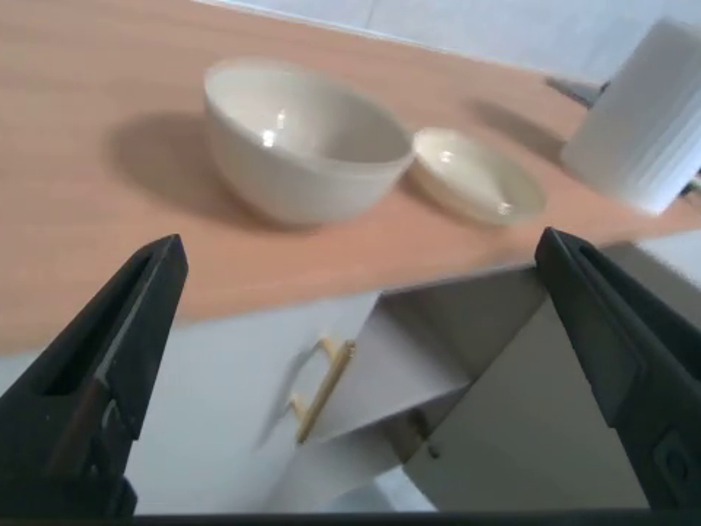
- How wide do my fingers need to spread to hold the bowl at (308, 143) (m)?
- Approximately 0.116 m
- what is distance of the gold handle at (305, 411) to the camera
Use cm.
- Approximately 43.9 cm
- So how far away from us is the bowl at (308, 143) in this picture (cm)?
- Approximately 36.7 cm
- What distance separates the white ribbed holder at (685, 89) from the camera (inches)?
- Approximately 19.5 in
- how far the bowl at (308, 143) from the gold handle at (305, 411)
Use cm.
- Approximately 23.8 cm
